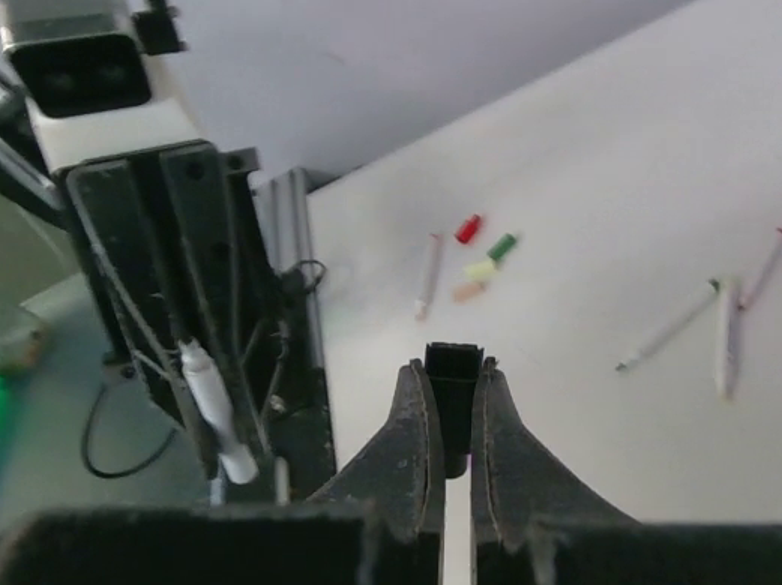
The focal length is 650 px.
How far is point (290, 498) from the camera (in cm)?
57.6
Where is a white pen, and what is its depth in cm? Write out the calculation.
Position in the image: (680, 321)
Endpoints: (623, 371), (718, 286)
Span in the image = sqrt((718 - 623)**2 + (371 - 286)**2) = 127 px
Actual span ~ 10.7 cm
Distance from the camera = focal length * actual span / span in the image = 650 * 10.7 / 127 = 54.8 cm
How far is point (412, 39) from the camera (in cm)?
81.1
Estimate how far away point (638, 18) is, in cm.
85.7
